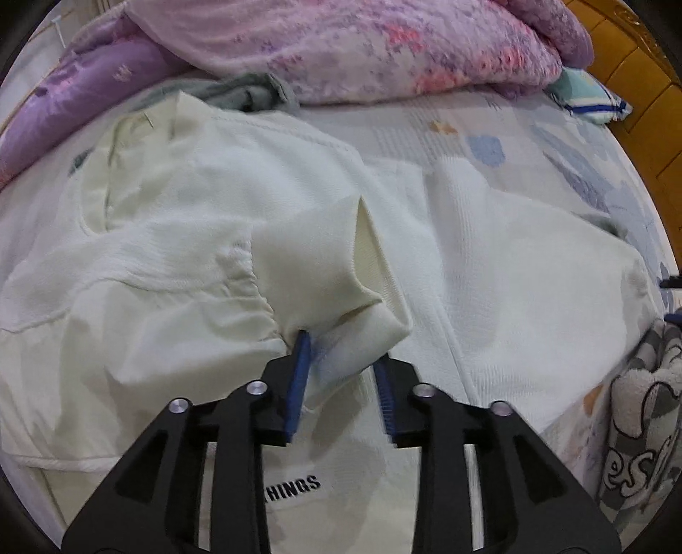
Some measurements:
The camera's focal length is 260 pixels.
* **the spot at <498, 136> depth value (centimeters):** 24.9
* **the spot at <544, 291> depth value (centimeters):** 17.4
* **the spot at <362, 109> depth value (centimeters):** 23.5
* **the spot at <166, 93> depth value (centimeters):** 20.1
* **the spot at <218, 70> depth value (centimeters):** 21.8
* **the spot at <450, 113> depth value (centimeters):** 25.1
